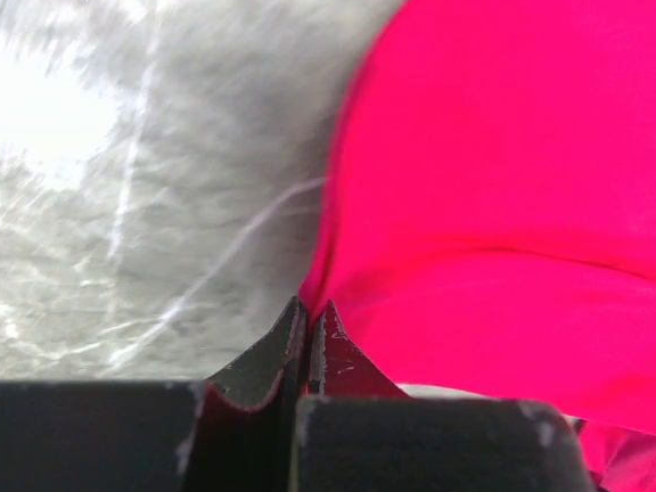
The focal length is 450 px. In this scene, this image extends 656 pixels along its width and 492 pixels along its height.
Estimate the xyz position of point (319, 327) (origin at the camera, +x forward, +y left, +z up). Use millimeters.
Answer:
(115, 2, -21)

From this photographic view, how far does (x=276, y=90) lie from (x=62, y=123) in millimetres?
68

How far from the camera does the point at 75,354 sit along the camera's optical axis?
0.176 m

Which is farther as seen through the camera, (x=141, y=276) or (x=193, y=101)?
(x=141, y=276)

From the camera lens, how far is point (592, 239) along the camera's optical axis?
0.212m

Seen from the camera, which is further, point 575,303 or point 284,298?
point 575,303

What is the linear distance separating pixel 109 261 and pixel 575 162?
0.195m

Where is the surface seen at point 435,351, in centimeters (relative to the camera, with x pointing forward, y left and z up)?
(22.6, -5.5, -5.4)

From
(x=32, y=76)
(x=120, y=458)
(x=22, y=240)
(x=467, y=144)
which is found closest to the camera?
(x=120, y=458)

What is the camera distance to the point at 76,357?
0.177 metres

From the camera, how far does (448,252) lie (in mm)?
198

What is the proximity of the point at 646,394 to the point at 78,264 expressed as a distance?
0.343 metres

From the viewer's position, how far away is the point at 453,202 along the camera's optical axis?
0.187m

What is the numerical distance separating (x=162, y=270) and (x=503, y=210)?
0.144m

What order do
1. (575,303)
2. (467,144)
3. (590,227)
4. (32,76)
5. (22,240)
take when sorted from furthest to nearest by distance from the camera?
(575,303), (590,227), (467,144), (22,240), (32,76)

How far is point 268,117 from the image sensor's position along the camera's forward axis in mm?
155

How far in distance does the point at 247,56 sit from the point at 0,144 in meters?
0.080

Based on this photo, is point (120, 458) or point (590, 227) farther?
point (590, 227)

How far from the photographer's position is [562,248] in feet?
0.694

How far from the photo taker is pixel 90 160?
145mm

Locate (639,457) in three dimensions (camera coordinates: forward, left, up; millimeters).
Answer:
(362, -261, -177)

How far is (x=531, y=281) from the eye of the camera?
0.216 meters

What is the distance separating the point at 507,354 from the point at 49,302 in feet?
0.719
